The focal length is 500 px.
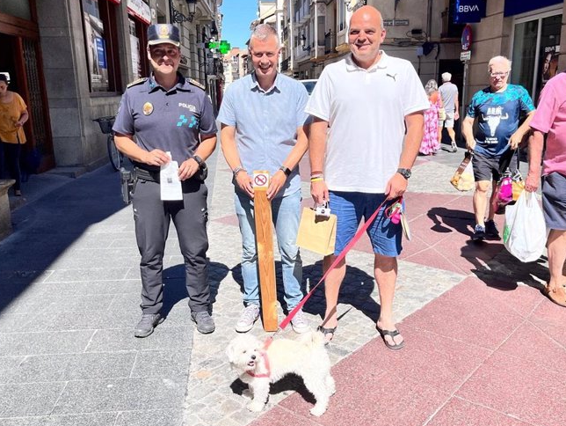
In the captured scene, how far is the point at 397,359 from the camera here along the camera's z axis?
3209mm

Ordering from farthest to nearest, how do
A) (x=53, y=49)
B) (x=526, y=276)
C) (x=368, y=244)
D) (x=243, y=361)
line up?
(x=53, y=49) → (x=368, y=244) → (x=526, y=276) → (x=243, y=361)

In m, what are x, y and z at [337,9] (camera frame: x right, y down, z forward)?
(3.82, -14.15, 35.22)

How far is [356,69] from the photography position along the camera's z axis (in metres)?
3.04

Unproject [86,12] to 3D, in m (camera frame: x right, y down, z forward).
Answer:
(-4.45, -4.53, 11.38)

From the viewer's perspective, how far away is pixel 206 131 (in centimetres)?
358

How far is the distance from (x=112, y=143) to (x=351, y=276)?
8.18 metres

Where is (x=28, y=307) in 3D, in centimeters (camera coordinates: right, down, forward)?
(-208, 77, 409)

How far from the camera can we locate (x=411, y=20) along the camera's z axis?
23.9 meters

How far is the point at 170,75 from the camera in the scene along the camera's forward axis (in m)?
3.37

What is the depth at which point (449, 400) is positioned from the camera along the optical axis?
279 centimetres

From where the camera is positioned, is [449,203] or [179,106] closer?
[179,106]

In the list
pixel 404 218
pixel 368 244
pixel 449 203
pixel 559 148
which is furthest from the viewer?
pixel 449 203

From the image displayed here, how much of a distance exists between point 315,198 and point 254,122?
688 mm

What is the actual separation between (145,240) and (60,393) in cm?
111

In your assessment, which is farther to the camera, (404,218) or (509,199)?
(509,199)

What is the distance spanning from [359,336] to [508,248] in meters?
1.59

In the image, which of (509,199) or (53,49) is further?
(53,49)

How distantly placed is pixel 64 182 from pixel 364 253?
21.4 ft

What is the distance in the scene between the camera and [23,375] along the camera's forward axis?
3.10 m

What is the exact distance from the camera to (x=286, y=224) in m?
3.62

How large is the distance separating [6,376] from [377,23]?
309 cm

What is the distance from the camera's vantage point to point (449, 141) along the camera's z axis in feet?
52.2
